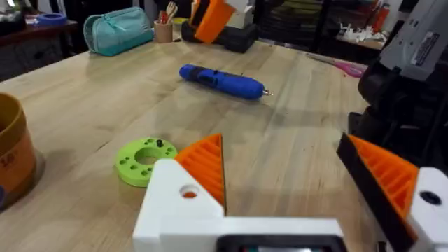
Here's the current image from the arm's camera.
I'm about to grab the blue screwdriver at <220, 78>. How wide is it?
Around 1.8 inches

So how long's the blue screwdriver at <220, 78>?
Around 8.7 inches

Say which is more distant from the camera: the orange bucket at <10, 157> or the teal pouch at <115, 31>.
The teal pouch

